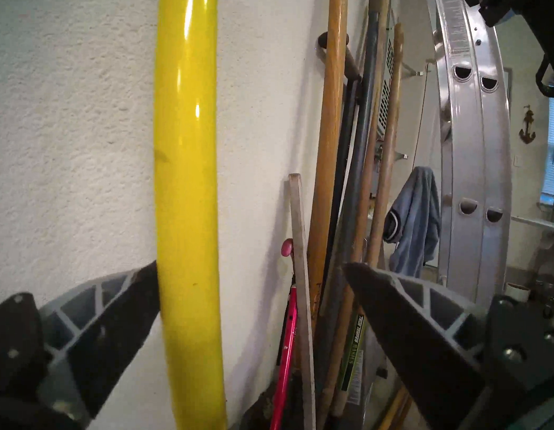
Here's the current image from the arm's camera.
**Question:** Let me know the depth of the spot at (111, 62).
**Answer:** 172 millimetres

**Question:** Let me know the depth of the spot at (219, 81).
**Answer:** 280 millimetres

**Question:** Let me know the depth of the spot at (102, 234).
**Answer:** 203 millimetres

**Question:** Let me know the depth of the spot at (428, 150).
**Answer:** 2478 millimetres

